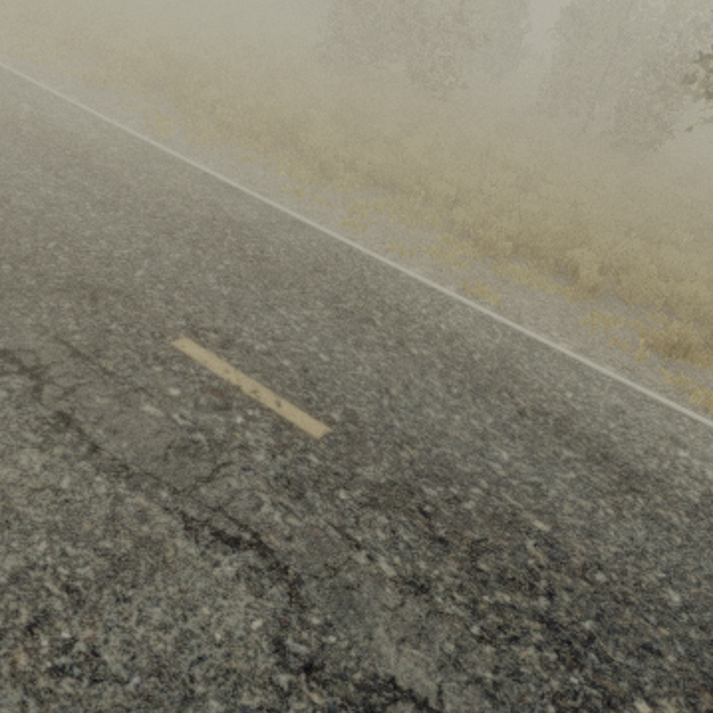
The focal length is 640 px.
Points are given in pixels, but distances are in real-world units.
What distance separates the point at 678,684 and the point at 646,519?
1.47 m

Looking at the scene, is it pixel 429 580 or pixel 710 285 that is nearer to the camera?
pixel 429 580

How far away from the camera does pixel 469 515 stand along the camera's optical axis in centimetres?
472

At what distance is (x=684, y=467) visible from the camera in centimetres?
596

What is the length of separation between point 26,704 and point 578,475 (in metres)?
4.19

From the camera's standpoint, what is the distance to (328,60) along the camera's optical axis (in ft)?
65.7

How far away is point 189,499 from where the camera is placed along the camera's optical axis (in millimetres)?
4295

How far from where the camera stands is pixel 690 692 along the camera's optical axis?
12.7 ft

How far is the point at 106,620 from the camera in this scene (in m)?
3.54

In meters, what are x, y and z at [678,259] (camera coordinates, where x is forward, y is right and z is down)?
(11.31, 5.95, -1.81)

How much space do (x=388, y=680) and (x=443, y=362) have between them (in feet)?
11.4

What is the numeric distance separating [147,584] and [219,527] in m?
0.56

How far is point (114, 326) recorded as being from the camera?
5663 mm

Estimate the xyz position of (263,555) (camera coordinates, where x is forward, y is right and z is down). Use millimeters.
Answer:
(4060, -567, 1230)

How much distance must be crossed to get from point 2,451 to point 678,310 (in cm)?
930

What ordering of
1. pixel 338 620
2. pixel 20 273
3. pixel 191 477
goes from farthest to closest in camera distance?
pixel 20 273
pixel 191 477
pixel 338 620

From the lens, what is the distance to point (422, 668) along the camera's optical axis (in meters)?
3.66

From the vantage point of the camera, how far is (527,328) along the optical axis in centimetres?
810

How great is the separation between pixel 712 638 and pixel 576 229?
23.7 ft

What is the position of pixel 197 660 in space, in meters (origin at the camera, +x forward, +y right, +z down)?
(3.46, -0.82, 1.59)

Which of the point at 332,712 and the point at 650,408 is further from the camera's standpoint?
the point at 650,408

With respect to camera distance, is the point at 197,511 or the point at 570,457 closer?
the point at 197,511

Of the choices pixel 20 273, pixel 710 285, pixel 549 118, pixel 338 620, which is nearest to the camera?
pixel 338 620
